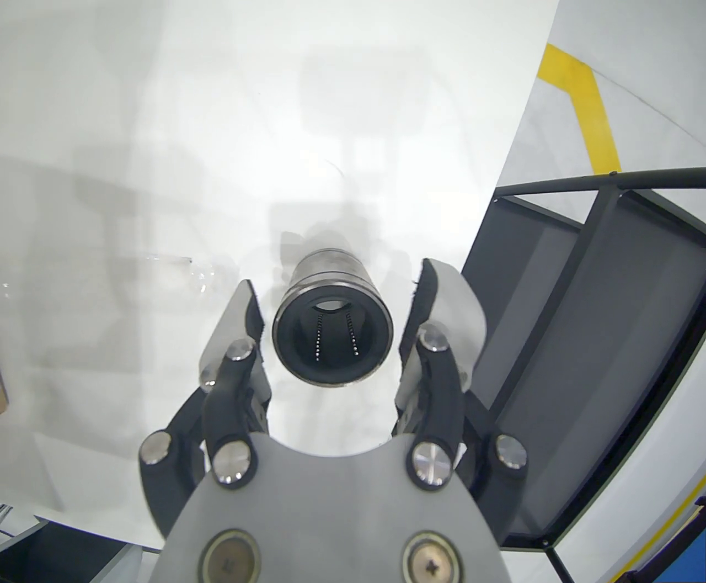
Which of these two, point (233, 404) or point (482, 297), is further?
point (482, 297)

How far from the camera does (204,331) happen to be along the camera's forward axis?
183 mm

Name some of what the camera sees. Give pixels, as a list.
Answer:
- black bore [332,326]

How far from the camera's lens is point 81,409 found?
0.657ft

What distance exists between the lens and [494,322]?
0.800 meters

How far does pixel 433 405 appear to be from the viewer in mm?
69

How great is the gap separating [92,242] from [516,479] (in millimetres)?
238

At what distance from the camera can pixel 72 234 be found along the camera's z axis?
15.8 cm

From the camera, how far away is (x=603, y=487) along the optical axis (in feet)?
1.689

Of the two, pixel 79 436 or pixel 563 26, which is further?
pixel 563 26

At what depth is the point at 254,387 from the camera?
83 millimetres

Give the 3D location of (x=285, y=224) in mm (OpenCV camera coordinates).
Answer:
(-35, -35, 163)

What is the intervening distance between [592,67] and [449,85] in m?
0.981

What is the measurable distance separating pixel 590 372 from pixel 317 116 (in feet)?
2.118

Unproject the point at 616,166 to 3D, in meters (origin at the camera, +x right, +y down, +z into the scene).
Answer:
(0.844, -0.352, 0.723)

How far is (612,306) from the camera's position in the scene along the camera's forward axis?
0.430 m

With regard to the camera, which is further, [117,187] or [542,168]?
[542,168]

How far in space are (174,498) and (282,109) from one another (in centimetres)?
17.0
